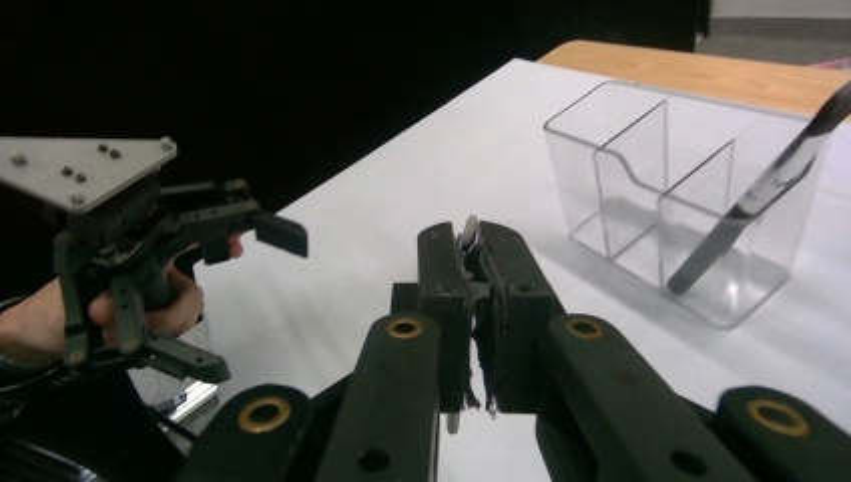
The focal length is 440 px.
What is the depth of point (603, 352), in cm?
6.6
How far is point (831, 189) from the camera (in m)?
0.282
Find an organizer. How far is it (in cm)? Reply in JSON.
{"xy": [661, 153], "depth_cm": 27.9}
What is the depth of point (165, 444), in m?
0.483
